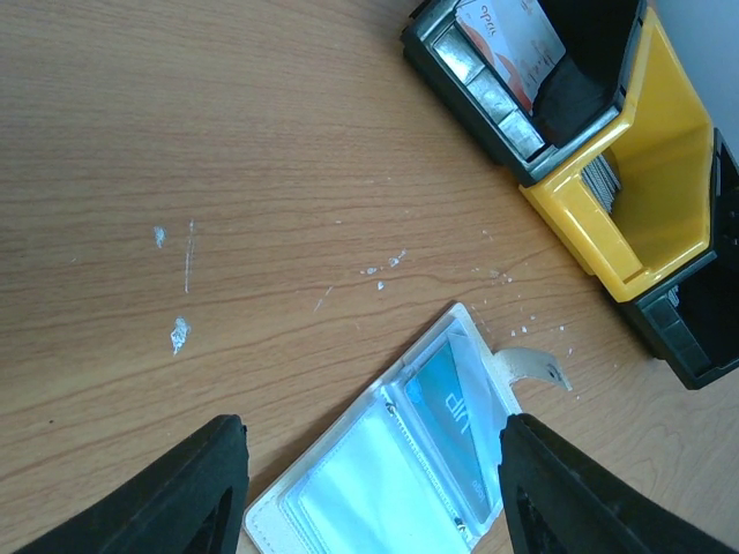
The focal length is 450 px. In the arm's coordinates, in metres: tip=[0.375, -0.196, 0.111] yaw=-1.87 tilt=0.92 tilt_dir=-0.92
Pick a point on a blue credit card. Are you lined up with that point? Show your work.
Blue credit card: pixel (434, 391)
Going straight down, the gripper lands at: (215, 426)
Offset right in the picture: about 0.105 m
Offset up in the picture: about 0.015 m
Picture right, in the arm's axes = (cos(yaw), sin(yaw)) = (cos(-1.87), sin(-1.87)) = (-0.295, -0.956)
Picture up, in the arm's axes = (-sin(yaw), cos(yaw)) = (0.956, -0.295)
Move = offset right * picture right + offset up * picture up = 0.105 * (-0.295, -0.956) + 0.015 * (0.956, -0.295) = (-0.017, -0.105) m
New position = tip + move = (0.375, -0.196) + (-0.017, -0.105) = (0.358, -0.301) m
Length of the move = sqrt((-0.017)^2 + (-0.105)^2) = 0.106 m
Lined up (within 0.02 m)? 0.106 >= 0.02, so no
